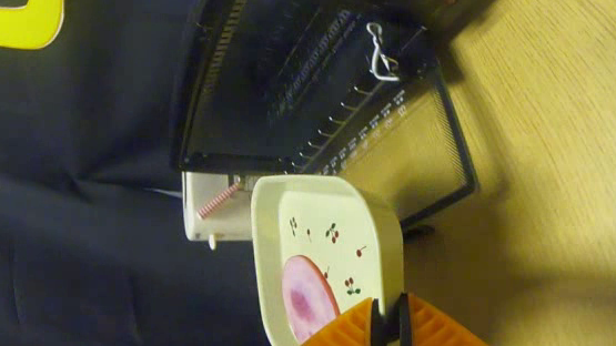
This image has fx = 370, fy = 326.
Q: Estimate how far from the lens point 134,275 is.
A: Approximately 87.5 cm
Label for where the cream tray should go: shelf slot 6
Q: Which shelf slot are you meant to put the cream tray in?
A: The cream tray should go in shelf slot 6.
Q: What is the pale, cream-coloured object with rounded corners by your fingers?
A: It is a shallow tray or container.
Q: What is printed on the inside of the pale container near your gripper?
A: Small red cherries
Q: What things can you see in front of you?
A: I can see a cream tray with a pink item in it, a black-framed appliance-like object, dark cloth, a wooden surface, part of a yellow object and my orange gripper fingers.
